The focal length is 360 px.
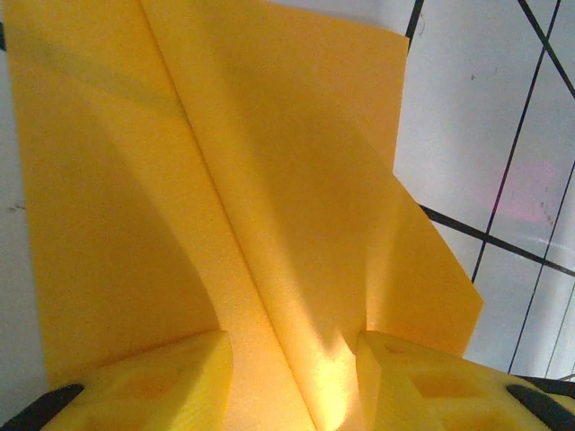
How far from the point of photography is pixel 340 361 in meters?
0.117

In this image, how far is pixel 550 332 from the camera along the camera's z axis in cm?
28.6

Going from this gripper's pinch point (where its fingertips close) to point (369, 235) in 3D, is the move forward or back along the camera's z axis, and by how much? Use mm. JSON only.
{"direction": "forward", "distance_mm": 19}

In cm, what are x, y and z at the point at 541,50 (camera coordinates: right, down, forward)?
(12.5, -8.2, 17.3)

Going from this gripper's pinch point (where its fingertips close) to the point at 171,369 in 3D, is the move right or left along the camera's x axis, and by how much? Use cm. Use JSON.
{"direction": "left", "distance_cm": 2.4}

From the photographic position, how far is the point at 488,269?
186 millimetres

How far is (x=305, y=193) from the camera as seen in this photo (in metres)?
0.097

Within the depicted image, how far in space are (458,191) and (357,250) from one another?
69mm

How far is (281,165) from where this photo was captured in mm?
91

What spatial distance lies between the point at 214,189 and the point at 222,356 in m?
0.040

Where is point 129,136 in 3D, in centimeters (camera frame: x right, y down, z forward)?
(-3.1, -1.6, 7.0)

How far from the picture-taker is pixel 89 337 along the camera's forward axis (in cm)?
7.2

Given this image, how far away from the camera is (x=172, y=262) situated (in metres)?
0.080

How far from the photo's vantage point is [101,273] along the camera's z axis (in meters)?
0.072

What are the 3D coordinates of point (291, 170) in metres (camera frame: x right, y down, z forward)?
(0.001, -0.012, 0.093)

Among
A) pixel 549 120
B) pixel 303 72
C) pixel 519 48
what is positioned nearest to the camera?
pixel 303 72

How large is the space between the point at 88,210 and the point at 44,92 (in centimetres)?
2.2

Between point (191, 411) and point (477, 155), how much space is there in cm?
15.1

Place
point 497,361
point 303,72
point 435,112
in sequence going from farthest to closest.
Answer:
point 497,361
point 435,112
point 303,72

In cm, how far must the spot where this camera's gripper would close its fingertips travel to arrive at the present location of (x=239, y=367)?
1.7

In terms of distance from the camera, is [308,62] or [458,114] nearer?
[308,62]

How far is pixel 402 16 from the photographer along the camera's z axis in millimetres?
109

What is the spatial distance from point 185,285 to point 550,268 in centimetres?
27.2

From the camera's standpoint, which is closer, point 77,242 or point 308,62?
point 77,242

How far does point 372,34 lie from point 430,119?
4.2 cm

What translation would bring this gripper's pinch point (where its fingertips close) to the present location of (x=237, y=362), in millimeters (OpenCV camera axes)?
(-15, 5, 3)

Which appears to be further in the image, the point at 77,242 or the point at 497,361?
the point at 497,361
